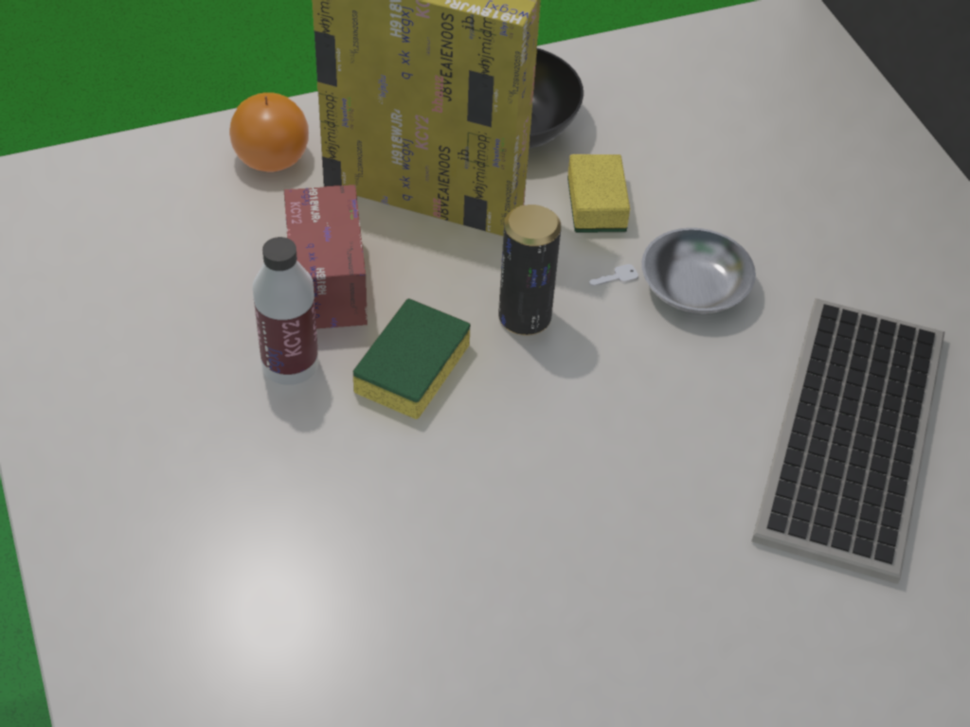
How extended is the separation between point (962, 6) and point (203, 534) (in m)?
0.949

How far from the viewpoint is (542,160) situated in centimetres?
165.2

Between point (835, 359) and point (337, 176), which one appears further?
point (337, 176)

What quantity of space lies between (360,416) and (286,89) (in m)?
1.874

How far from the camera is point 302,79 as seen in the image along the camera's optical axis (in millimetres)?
3182

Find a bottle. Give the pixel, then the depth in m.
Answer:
(285, 314), 1.362 m

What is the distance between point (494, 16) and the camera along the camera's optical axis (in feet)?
4.505

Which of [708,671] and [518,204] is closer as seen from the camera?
[708,671]

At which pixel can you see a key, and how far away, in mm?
[619,274], 1541 mm

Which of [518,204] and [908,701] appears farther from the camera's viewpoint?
[518,204]

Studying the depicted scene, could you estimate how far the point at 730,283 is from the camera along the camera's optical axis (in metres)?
1.535

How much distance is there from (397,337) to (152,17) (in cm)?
209.5

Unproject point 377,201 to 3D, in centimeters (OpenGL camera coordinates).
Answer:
(-11.3, 17.1, -160.0)

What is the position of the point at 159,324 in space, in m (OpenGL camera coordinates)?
(-0.317, 0.038, -1.480)

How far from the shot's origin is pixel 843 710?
1240mm

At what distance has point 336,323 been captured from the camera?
148.1 centimetres

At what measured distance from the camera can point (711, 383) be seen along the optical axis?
57.40 inches

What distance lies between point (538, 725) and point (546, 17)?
2.377 metres

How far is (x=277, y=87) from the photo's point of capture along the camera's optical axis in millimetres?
3163
